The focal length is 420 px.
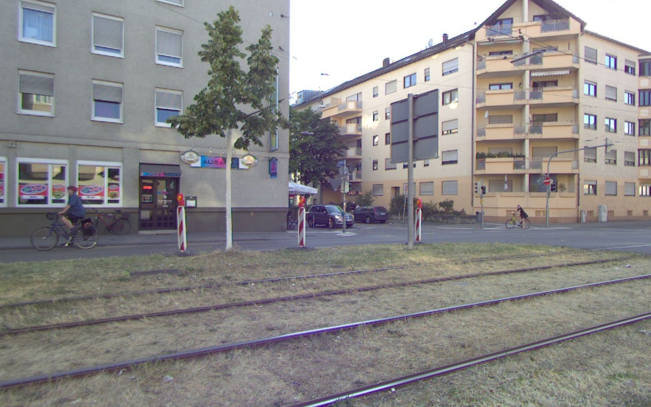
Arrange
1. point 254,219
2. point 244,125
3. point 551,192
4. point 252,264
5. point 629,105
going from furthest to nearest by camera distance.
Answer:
point 629,105 > point 551,192 > point 254,219 > point 244,125 > point 252,264

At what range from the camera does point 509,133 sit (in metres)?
35.4

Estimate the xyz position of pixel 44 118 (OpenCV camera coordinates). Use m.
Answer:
(-11.13, -3.23, 16.70)

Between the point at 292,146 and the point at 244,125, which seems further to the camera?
the point at 292,146

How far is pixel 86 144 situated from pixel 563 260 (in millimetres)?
17624

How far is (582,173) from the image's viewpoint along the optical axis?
36724 millimetres

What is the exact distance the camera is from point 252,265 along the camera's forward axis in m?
8.64

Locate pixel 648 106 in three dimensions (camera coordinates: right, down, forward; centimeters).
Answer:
(3113, -896, 4079)

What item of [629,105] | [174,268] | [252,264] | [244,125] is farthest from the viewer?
[629,105]

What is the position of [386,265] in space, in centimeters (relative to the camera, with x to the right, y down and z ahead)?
(127, 124, 882)

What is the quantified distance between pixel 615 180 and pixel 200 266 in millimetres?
42813

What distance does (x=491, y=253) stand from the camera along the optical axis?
36.0ft

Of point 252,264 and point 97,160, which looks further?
point 97,160

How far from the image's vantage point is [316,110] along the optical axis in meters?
47.9

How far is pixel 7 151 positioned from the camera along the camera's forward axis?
16143 millimetres

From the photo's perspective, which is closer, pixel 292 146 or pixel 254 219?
pixel 254 219

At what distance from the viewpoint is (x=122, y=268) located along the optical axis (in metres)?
7.81

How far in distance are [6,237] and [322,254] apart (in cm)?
1214

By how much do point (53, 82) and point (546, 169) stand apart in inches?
1177

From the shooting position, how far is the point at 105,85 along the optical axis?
1792 centimetres

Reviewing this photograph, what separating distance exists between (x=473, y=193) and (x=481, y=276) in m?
31.5

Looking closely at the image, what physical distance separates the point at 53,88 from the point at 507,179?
34.0m

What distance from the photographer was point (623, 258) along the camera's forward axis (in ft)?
34.9
